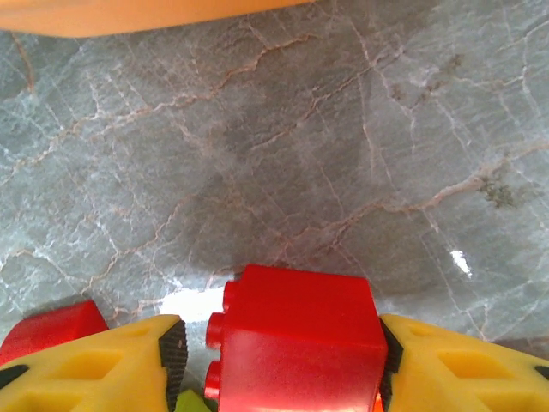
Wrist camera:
Out of pixel (x=105, y=242) and the red brick at pixel (x=296, y=330), which one is the farther away? Answer in JSON.
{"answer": "pixel (x=105, y=242)"}
Out of pixel (x=210, y=305) and pixel (x=203, y=27), which one is the farther away? Answer in JSON.
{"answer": "pixel (x=210, y=305)"}
Out of pixel (x=521, y=184) and pixel (x=129, y=360), which one is the farther away? Answer in JSON.
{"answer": "pixel (x=521, y=184)"}
